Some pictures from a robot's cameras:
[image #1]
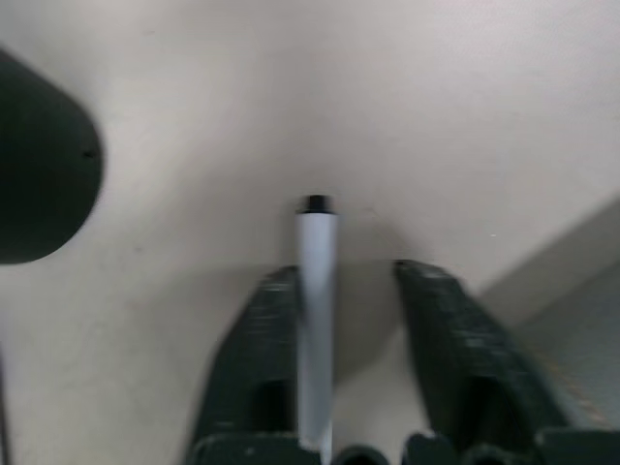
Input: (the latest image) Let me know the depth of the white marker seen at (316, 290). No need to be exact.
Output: 10 cm
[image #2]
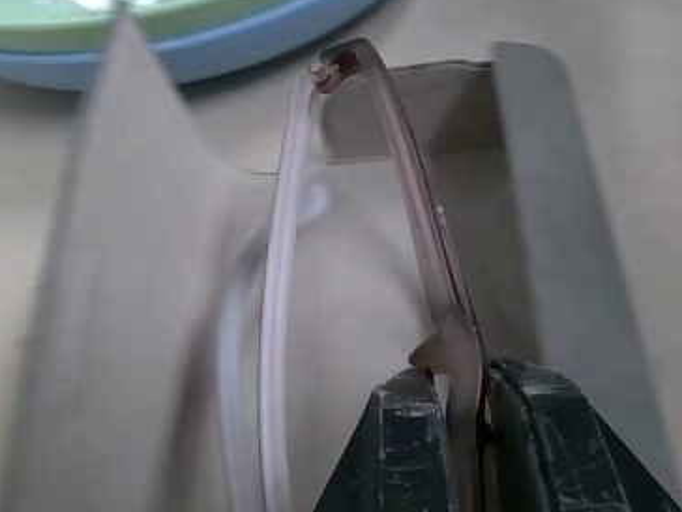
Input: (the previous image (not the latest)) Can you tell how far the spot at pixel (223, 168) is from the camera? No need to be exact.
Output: 11 cm
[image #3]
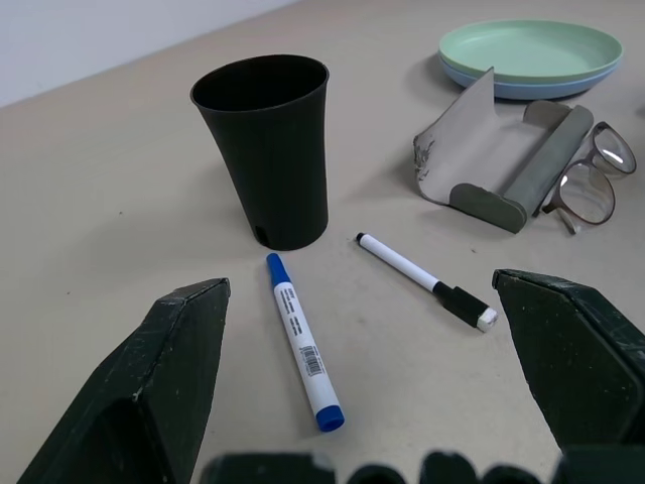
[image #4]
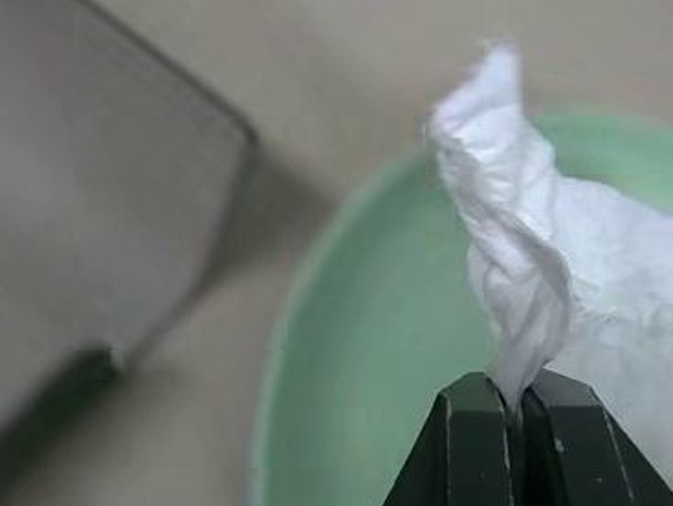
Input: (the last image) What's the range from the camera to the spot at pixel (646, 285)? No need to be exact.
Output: 13 cm
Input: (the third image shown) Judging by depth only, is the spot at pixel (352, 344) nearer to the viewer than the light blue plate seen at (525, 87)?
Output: Yes
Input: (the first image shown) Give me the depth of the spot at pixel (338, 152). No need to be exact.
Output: 11 cm
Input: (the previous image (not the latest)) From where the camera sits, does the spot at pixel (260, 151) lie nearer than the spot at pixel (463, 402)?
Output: No
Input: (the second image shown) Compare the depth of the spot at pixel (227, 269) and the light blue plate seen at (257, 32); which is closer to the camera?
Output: The spot at pixel (227, 269)
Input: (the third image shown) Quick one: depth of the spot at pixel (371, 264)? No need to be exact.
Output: 25 cm
